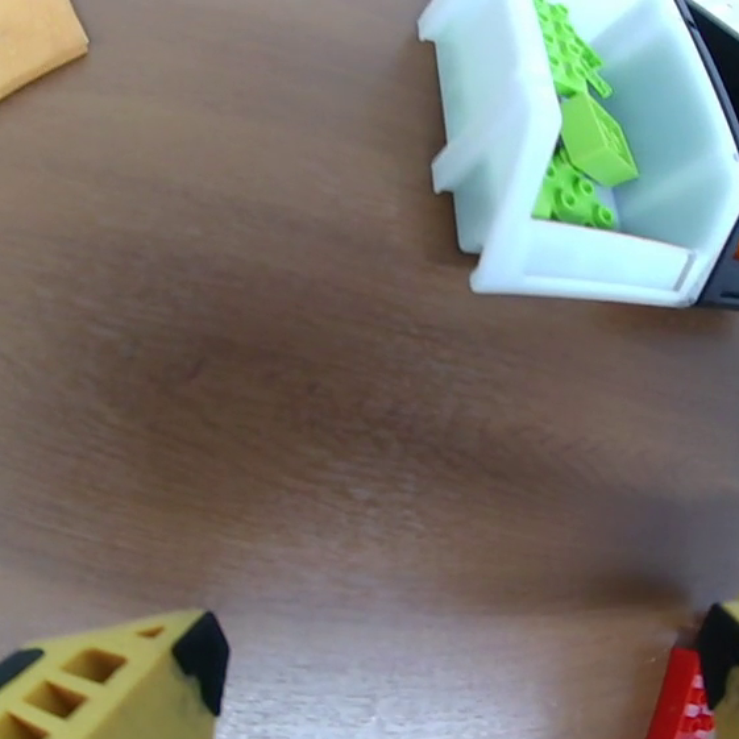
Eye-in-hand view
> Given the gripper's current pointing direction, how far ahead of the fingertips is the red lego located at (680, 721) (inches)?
2.2 in
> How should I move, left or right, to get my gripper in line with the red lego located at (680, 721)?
right
